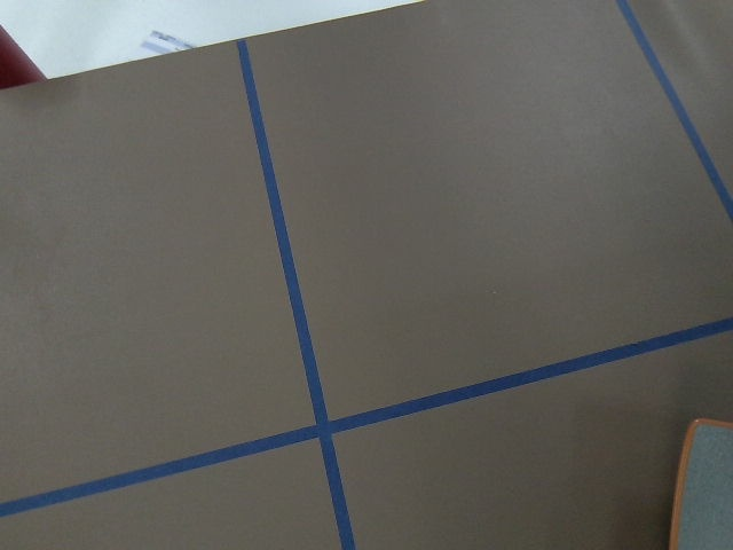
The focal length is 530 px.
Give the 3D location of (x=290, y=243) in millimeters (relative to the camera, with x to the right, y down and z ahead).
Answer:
(-68, -31, 476)

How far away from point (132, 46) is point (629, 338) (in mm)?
641

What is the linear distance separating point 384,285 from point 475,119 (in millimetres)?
187

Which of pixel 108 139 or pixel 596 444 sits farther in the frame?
pixel 108 139

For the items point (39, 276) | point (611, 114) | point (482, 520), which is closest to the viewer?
point (482, 520)

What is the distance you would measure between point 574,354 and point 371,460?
18.9 centimetres

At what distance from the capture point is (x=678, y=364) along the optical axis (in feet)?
1.444

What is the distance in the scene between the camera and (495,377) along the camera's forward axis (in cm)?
43.9

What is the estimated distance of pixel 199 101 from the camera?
51.8cm

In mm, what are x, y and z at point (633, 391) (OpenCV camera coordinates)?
(219, 93, 435)

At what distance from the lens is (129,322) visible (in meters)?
0.457

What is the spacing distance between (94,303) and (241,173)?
17.2cm

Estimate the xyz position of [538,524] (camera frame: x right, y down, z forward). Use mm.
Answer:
(132, 189, 407)

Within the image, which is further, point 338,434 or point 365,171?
point 365,171

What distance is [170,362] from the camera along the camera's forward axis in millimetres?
447

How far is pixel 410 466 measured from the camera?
0.421 metres

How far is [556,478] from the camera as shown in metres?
0.416

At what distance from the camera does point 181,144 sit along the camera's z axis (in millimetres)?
505

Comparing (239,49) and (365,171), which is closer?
(365,171)

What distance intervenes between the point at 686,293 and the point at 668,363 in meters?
0.065

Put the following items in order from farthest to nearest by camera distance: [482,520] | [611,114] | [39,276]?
[611,114], [39,276], [482,520]

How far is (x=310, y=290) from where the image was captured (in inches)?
18.23

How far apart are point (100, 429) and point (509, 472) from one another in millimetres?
331
